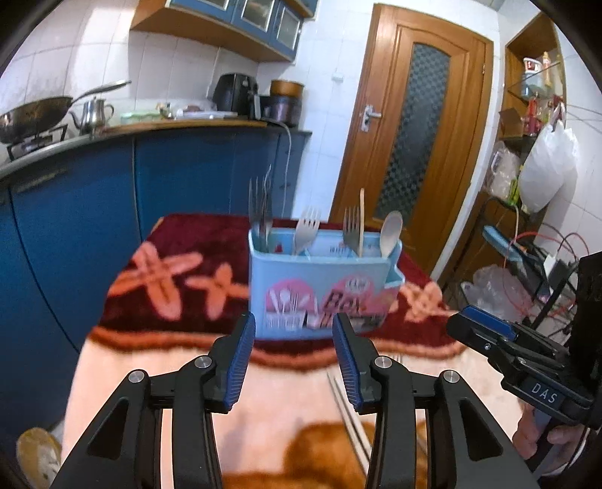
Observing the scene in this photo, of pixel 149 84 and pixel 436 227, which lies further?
pixel 436 227

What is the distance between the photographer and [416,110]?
1065 millimetres

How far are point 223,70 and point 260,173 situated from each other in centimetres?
80.6

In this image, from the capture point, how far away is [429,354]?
0.867 ft

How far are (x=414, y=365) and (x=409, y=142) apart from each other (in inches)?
54.20

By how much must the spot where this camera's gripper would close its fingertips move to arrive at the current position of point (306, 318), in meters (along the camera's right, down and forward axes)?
(0.012, 0.032, 0.120)

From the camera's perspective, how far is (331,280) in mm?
229

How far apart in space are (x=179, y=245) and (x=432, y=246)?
1.561 m

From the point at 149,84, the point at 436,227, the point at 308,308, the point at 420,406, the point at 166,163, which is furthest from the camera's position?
the point at 436,227

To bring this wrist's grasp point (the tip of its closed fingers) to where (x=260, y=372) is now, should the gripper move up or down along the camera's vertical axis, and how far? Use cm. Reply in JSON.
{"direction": "down", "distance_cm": 8.3}

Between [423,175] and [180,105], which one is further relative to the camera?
[423,175]

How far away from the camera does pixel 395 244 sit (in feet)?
0.951

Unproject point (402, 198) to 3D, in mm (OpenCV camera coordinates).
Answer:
(694, -383, 1372)

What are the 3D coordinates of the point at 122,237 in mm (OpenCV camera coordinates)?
(-514, -58, 545)

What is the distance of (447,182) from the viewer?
1207 millimetres

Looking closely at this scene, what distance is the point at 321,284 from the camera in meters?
0.230

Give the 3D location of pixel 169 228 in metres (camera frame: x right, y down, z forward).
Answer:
(-0.253, -0.058, 0.413)

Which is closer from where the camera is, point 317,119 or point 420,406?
point 420,406

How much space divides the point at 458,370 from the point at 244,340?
12.30 inches

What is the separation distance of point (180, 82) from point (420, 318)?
143.2 cm

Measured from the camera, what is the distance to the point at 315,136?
4.754 ft

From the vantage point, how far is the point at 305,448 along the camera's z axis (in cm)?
15.4

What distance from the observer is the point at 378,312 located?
0.934 feet

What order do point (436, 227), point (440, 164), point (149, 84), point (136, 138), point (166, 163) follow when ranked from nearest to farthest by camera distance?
point (136, 138)
point (166, 163)
point (149, 84)
point (440, 164)
point (436, 227)

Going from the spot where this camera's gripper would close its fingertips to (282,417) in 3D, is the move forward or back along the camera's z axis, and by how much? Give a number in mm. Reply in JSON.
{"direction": "forward", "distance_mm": 48}

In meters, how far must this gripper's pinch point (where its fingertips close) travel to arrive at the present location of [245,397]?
0.124

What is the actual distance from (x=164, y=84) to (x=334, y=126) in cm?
109.2
